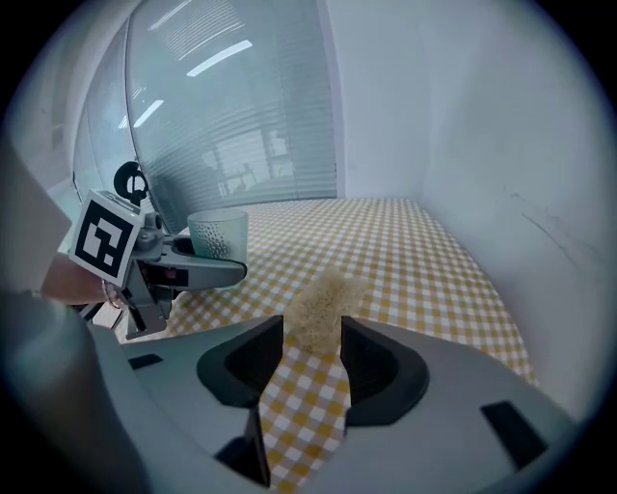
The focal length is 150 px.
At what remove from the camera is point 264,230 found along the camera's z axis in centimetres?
34.4

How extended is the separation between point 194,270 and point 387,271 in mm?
235

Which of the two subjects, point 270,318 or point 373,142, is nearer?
point 270,318

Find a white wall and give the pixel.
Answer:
[482,145]

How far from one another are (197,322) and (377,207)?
0.46 meters

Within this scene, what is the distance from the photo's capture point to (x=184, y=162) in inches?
19.34

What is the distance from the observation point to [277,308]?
16.7 centimetres

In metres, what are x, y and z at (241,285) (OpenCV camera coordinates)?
(-0.103, 0.058, 0.204)

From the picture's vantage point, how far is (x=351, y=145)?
0.38m

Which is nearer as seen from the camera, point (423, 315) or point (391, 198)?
point (423, 315)

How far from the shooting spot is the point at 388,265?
20.1cm

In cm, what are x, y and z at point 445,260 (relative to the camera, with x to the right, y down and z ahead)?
(22.6, 2.2, 19.0)

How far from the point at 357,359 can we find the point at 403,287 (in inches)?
5.10

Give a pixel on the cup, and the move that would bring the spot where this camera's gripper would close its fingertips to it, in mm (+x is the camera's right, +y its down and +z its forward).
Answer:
(217, 232), offset (-91, -69, 33)

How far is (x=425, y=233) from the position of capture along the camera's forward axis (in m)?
0.26

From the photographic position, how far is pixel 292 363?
0.379ft

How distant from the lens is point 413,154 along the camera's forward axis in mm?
348

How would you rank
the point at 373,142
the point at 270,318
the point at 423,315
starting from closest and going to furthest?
the point at 270,318
the point at 423,315
the point at 373,142

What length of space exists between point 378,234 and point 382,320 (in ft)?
0.58
